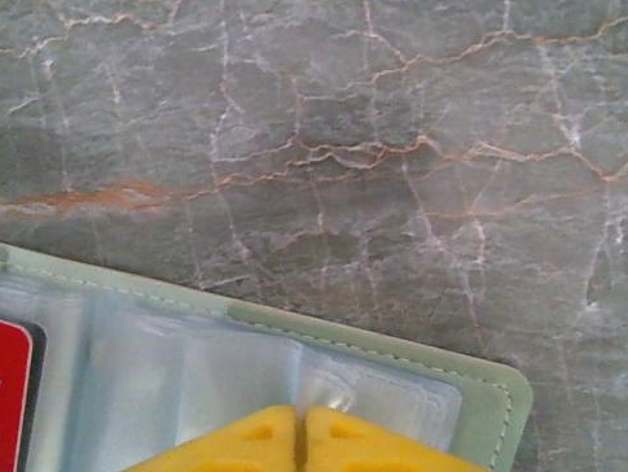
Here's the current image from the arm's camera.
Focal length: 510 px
Along the viewing direction, how far away is the spot at 334,236? In mm, please. No need to be exact.
94 millimetres.
Estimate the distance between the camera and the spot at 222,313. In mm, please. No need to be exact.
97 millimetres.
Compute the depth of the spot at 409,387 in camera coordinates. In mm, please. No need to be exact.
96 millimetres.
Quick one: depth of the spot at 399,323? In mm, please. No need to be exact.
96 millimetres.
